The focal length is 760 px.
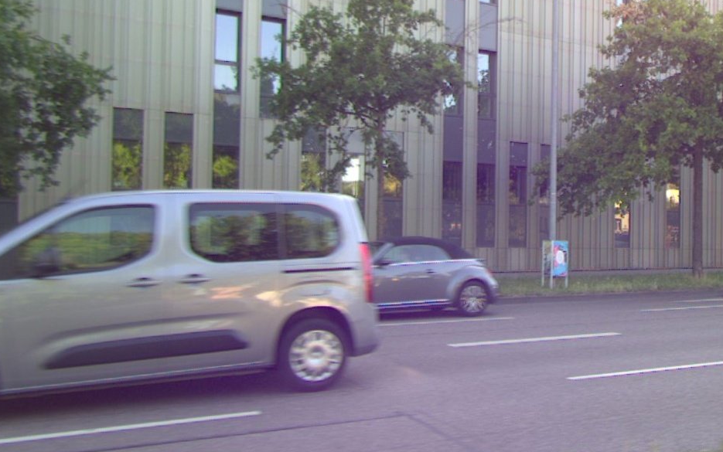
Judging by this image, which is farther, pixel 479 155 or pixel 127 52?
pixel 479 155

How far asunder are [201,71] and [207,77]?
0.76ft

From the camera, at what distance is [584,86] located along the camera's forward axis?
22434mm

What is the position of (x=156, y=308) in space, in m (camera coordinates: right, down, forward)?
(-1.63, 0.65, 6.67)

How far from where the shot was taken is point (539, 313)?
13470mm

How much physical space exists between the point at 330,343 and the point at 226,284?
1.05m

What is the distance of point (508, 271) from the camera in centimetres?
1471

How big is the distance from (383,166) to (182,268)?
45.5 ft

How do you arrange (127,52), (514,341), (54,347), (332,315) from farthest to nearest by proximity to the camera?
(127,52)
(514,341)
(332,315)
(54,347)

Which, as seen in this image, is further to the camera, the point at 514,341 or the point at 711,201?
the point at 711,201

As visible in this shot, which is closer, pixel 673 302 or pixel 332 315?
pixel 332 315

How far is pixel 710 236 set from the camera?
30156 millimetres

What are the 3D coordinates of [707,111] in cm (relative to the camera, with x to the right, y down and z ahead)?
(924, -297, 1914)

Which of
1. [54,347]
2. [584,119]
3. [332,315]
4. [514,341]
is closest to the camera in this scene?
[54,347]

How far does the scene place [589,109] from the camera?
23.7 metres

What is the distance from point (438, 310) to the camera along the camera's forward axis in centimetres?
1431

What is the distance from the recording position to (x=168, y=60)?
904 inches

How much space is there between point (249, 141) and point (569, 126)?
10.1 m

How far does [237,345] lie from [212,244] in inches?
33.6

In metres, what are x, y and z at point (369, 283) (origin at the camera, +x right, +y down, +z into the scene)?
(0.09, 0.52, 7.31)

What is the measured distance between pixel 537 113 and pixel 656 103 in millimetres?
8138

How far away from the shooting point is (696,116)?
19195mm

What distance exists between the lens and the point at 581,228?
27862 millimetres
